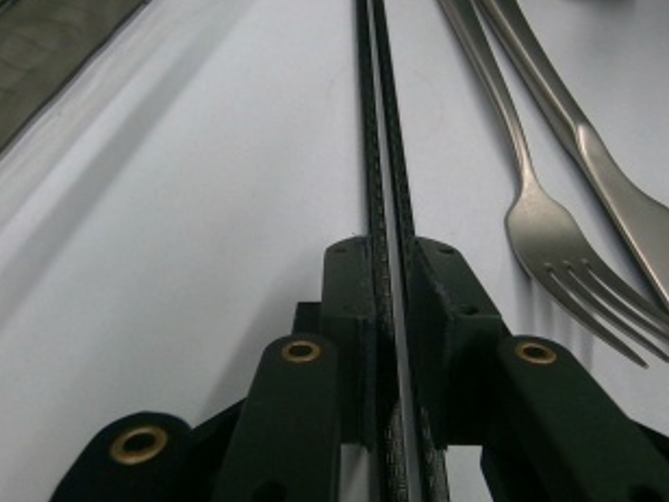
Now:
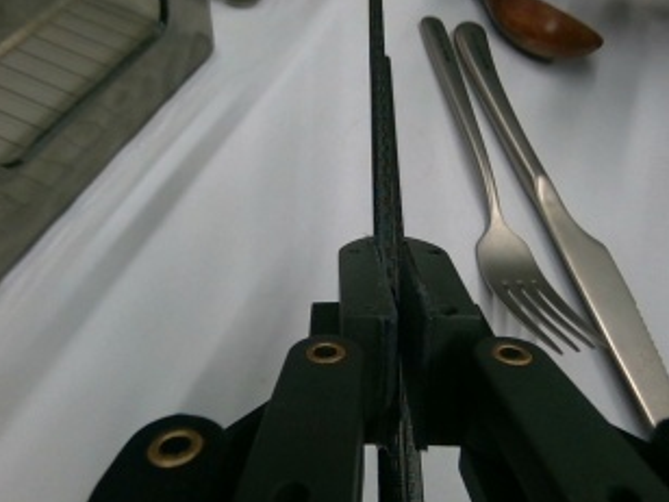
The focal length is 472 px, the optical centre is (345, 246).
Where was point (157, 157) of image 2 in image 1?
[86, 125]
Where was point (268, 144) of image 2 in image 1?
[230, 101]
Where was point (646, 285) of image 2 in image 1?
out of view
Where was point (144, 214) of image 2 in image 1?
[68, 199]
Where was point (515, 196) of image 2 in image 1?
[550, 150]
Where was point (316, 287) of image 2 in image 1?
[299, 285]
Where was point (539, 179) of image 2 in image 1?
[580, 129]
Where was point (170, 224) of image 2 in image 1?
[103, 212]
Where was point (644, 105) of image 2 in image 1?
out of view
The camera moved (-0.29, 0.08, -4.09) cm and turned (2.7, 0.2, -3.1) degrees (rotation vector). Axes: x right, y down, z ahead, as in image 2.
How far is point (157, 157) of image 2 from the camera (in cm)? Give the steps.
Same point in image 1: (86, 125)
Lens distortion: small
Corrected for the turn = (86, 125) rotated by (-2.7, -0.2, 3.1) degrees = (93, 135)
Parallax in x = 93 - 157 = -64 px
Pixels from centre = 93 - 345 = -252 px
Depth = (focal length * move right - pixels from centre * move ahead) / parallax = (472 * (-0.29) - (-252) * (-4.09)) / (-64) = (-136.88 - 1030.68) / (-64) = -1167.56 / (-64) = 18.2 cm
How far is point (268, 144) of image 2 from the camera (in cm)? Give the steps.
Same point in image 1: (230, 101)
Lens distortion: small
Corrected for the turn = (230, 101) rotated by (-2.7, -0.2, 3.1) degrees = (237, 119)
Parallax in x = 237 - 268 = -31 px
Pixels from centre = 237 - 345 = -108 px
Depth = (focal length * move right - pixels from centre * move ahead) / parallax = (472 * (-0.29) - (-108) * (-4.09)) / (-31) = (-136.88 - 441.72) / (-31) = -578.6 / (-31) = 18.7 cm
